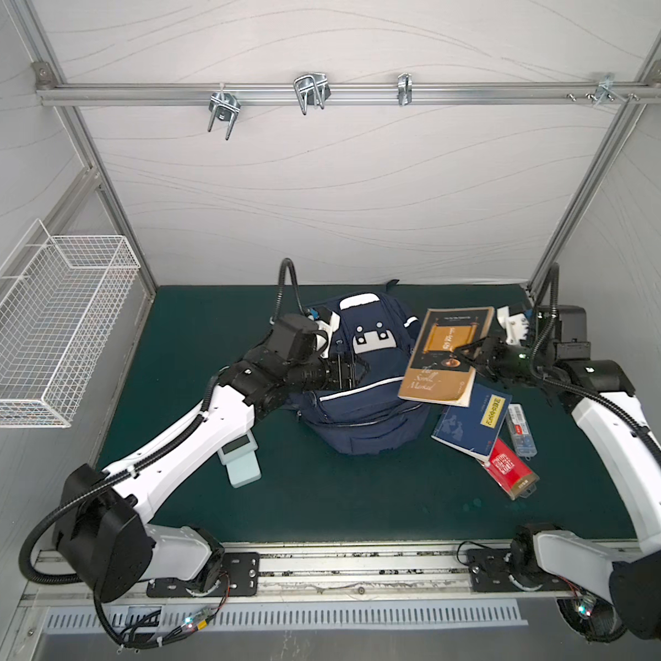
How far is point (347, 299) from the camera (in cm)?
111.3
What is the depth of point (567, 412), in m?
0.549
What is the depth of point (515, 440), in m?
0.914
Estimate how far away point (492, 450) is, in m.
0.885
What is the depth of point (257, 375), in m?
0.568
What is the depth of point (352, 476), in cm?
87.8
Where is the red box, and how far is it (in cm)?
(511, 472), 87.2 cm
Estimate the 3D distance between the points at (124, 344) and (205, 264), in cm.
32.3
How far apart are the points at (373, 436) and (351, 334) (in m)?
0.290
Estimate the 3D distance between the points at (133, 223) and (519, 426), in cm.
110.7
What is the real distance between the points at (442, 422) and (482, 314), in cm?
30.9
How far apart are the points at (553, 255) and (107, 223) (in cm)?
122.6
